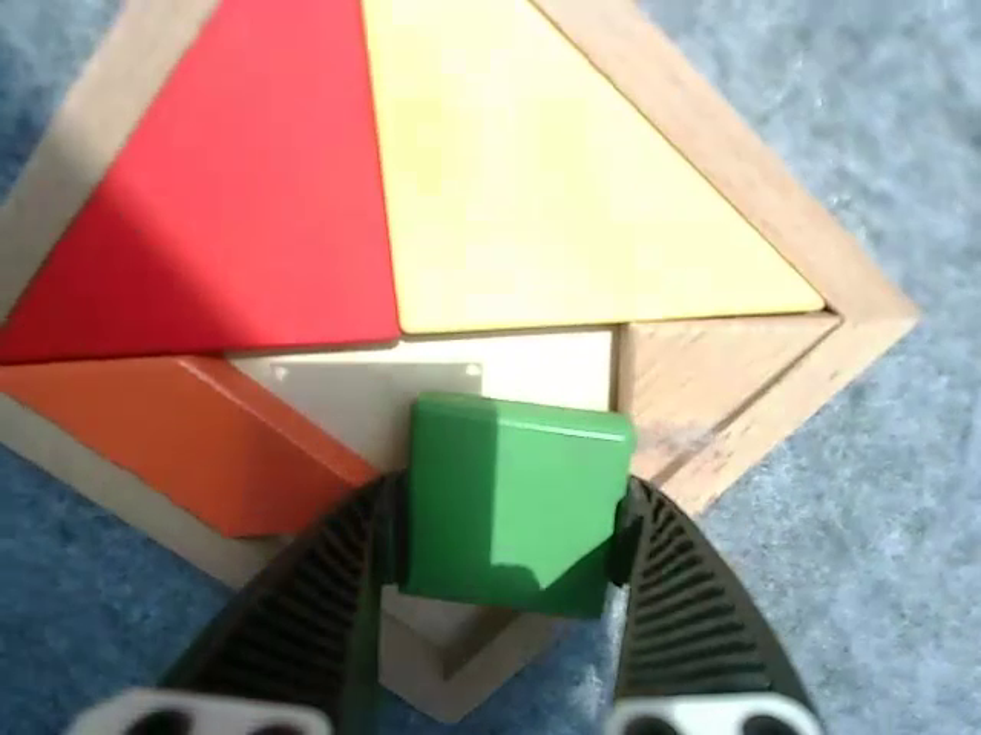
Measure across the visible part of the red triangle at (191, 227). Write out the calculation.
Actual size ≈ 4.3 cm
Edge pixels: (182, 60), (199, 350)
Apparent size = √((199 - 182)² + (350 - 60)²) = 290 px
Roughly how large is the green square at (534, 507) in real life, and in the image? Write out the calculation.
Actual size ≈ 3.3 cm
Edge pixels: (410, 492), (614, 517)
Apparent size = √((614 - 410)² + (517 - 492)²) = 206 px
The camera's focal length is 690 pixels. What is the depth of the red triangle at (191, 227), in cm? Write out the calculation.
Depth = focal length · actual size / apparent size = 690 · 4.3 / 290 = 10.2 cm
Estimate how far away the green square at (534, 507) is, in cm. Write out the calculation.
Depth = focal length · actual size / apparent size = 690 · 3.3 / 206 = 11.1 cm
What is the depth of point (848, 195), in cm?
11.4
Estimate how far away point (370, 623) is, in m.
0.10
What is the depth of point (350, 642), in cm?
8.5
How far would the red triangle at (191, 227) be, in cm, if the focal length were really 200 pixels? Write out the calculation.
Depth = focal length · actual size / apparent size = 200 · 4.3 / 290 = 3.0 cm
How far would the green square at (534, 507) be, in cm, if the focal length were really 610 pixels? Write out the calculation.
Depth = focal length · actual size / apparent size = 610 · 3.3 / 206 = 9.8 cm
